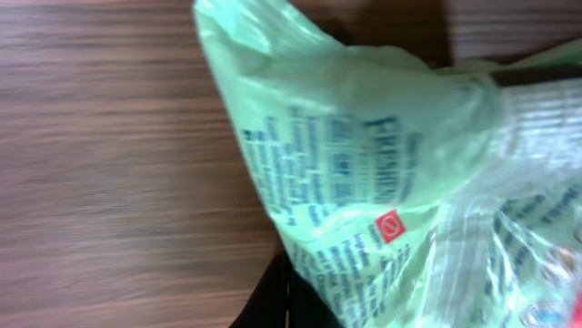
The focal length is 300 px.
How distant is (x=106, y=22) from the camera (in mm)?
62

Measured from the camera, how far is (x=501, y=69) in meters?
0.079

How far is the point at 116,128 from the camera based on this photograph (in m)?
0.072

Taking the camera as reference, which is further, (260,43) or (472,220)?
(472,220)

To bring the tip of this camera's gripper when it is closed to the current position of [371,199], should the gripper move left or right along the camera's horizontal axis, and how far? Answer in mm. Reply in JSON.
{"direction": "right", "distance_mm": 22}

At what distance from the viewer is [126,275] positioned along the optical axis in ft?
0.296

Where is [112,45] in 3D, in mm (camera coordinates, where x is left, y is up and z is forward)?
(38, 26, 64)

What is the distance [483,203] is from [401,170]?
32 mm

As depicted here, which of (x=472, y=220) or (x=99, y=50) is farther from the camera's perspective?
(x=472, y=220)

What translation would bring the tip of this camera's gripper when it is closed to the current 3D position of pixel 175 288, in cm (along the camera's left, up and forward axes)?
(3.6, -0.6, 0.0)

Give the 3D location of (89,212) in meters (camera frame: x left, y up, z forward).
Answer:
(0.054, -0.013, 0.080)

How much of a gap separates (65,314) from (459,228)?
4.98 inches

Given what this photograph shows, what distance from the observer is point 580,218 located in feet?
0.290

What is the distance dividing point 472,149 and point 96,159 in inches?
3.79

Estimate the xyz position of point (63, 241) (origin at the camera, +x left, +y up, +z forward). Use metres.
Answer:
(0.063, -0.022, 0.082)

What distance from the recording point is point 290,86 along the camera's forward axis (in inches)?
2.68

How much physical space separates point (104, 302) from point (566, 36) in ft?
0.511

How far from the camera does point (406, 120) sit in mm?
71

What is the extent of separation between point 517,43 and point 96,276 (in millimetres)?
137

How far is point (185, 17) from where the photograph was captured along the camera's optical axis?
2.52 inches

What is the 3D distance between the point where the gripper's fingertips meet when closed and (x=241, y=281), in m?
0.016

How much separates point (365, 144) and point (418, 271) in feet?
0.164

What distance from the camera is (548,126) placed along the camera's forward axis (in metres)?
0.075
